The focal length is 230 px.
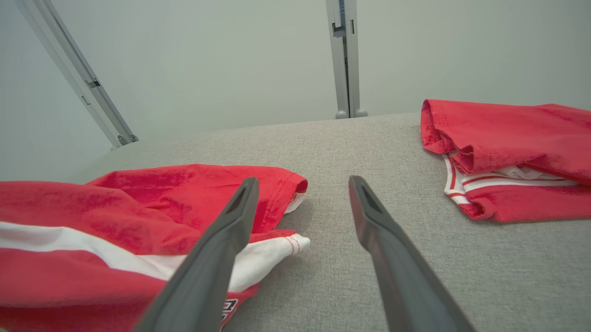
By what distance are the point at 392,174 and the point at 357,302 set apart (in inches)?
6.00

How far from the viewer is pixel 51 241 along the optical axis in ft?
0.51

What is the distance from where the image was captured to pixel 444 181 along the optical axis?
0.25 m

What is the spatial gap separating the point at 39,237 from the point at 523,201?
0.39 m

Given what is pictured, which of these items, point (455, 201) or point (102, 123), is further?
point (102, 123)

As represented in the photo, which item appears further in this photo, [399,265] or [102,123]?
[102,123]

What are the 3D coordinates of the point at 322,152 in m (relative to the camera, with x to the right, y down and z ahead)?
(0.042, -0.018, 0.338)

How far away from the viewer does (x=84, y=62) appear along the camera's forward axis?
886mm

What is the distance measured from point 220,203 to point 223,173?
43mm

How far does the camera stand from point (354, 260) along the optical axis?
19.6 centimetres

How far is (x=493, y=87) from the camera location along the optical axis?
636 millimetres

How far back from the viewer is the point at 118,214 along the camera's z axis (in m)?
0.19

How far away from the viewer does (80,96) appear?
83.3 cm

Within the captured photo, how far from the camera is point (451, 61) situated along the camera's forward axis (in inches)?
24.63

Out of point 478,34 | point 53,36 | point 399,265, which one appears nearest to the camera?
point 399,265

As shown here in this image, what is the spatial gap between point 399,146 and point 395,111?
1.592ft

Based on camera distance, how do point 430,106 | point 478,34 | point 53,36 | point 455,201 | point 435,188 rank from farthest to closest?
point 53,36, point 478,34, point 430,106, point 435,188, point 455,201

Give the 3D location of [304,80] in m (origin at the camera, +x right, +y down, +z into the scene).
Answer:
(0.035, -0.277, 0.755)

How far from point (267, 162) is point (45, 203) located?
0.24 meters

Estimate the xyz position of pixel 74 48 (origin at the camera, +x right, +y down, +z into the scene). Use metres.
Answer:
(-0.859, -0.456, 0.850)

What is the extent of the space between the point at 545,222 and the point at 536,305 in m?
0.08

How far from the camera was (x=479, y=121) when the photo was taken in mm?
281

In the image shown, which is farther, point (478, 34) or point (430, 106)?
point (478, 34)
